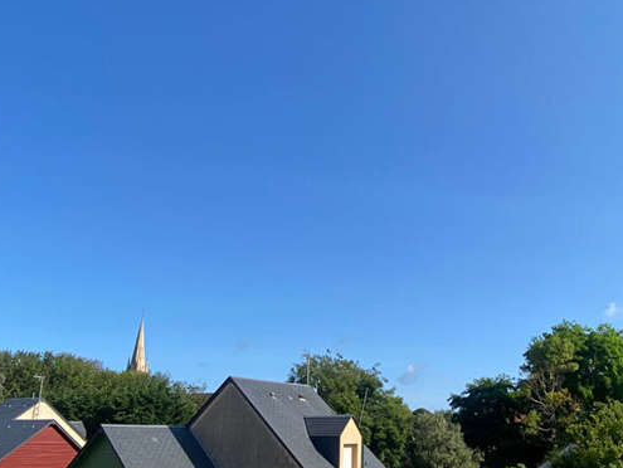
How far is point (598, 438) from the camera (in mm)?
17909

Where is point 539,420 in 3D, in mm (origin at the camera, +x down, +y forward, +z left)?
(12334, 34870, -15020)

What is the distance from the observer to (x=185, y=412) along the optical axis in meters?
43.8

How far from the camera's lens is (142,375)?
50985 mm

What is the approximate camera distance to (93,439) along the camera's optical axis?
17548 millimetres

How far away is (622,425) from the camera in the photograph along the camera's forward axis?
1800 centimetres

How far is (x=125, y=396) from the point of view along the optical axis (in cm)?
4391

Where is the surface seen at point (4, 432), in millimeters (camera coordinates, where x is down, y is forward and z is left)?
(10698, 30833, 16025)

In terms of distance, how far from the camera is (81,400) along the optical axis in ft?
154

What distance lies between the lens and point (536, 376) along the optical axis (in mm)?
39157

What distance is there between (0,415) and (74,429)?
15.4 ft

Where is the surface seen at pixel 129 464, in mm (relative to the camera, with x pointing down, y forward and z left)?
(6802, 16453, 5234)

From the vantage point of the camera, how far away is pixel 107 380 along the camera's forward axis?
53594 millimetres
